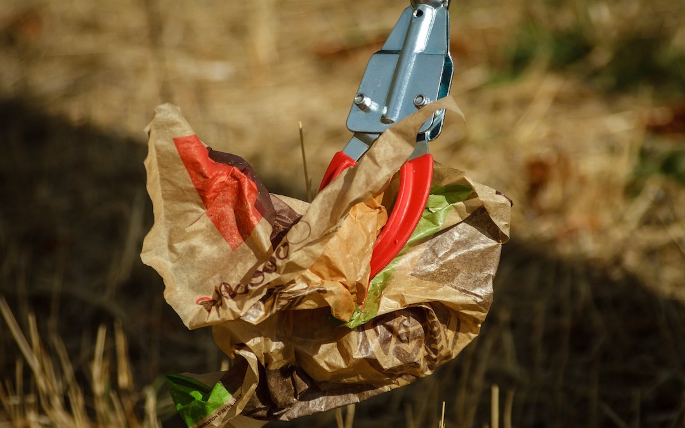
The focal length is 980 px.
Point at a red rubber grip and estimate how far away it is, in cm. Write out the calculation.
Location: (401, 210)
Opposite edges: (362, 306), (408, 161)
Size in the image = √((408 - 362)² + (306 - 161)²) = 152 px
True size ≈ 7.5 cm
Distance = focal length · true size / size in the image = 980 · 7.5 / 152 = 48.4 cm
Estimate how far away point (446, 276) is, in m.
0.499
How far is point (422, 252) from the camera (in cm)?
50.1
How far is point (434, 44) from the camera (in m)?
0.522
